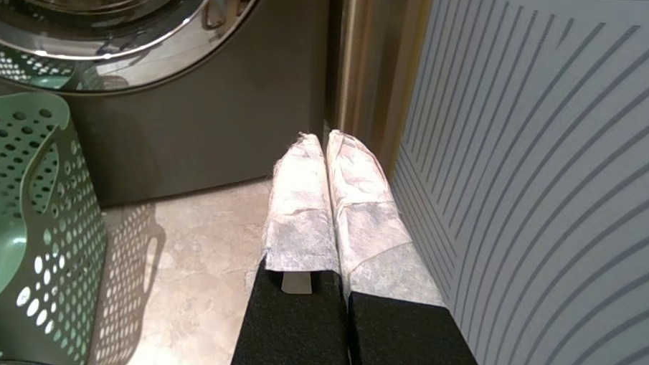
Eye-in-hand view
Q: need distance the point at <485, 147> to the tiled floor at <184, 265>
Answer in centimeters. Reply in plain English.
A: The segment joining the point at <485, 147> and the tiled floor at <184, 265> has a length of 65.8 centimetres.
Q: How far is the point at <485, 147> from me, looking through this camera, in centimeters? Reply in plain English.
A: The scene depth at the point at <485, 147> is 30.1 centimetres.
Q: Which is nearest the camera out of the tiled floor at <184, 265> and the point at <64, 96>? Reply in plain English.
A: Between the tiled floor at <184, 265> and the point at <64, 96>, the one more in the foreground is the point at <64, 96>.
Q: i need the depth for the point at <56, 79>
Answer in centimeters. Reply in plain English.
A: The point at <56, 79> appears at a camera distance of 63.7 centimetres.
Q: How far is the point at <615, 152> from where the picture was taken, in centimeters? Reply in plain English.
A: Looking through the camera, the point at <615, 152> is about 20.7 centimetres away.
Q: Which lies at a shorter distance from the camera: the point at <290, 34> or the point at <471, 318>? Reply in plain English.
A: In this photo, of the point at <290, 34> and the point at <471, 318>, the one closer to the camera is the point at <471, 318>.
